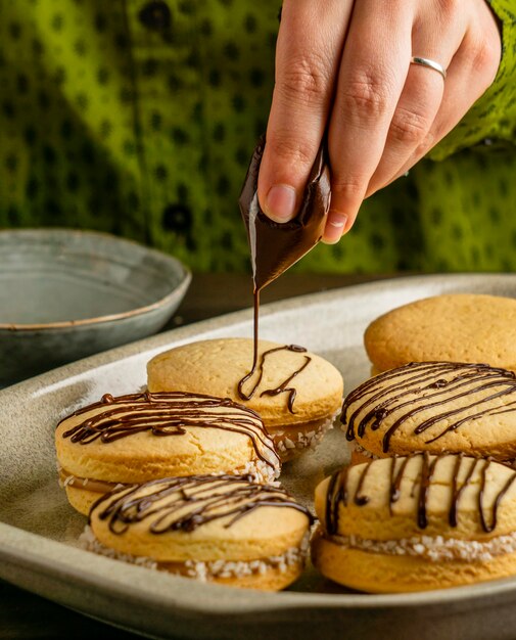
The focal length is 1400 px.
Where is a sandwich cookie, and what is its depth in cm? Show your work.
Location: (205, 531)
Edge pixels: (91, 518), (308, 539)
Size in the image = √((308 − 91)² + (539 − 518)²) = 218 px
Actual size ≈ 5.8 cm
Distance from the camera = focal length × actual size ÷ size in the image = 1400 × 5.8 ÷ 218 = 37.2 cm
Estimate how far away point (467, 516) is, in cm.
37.2
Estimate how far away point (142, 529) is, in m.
0.372
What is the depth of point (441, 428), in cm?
42.8
